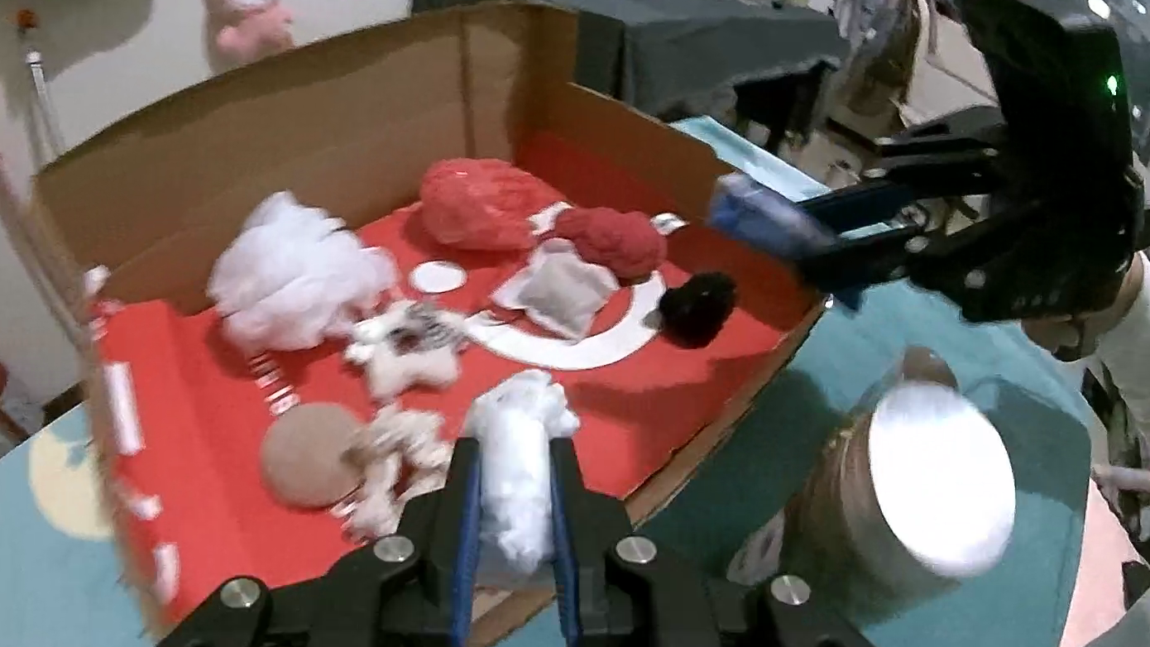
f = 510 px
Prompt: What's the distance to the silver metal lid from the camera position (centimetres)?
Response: 8.4 cm

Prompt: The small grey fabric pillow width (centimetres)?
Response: 5.1 cm

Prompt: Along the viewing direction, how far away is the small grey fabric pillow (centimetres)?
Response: 28.1 cm

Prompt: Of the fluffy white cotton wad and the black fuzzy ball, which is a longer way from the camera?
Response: The black fuzzy ball

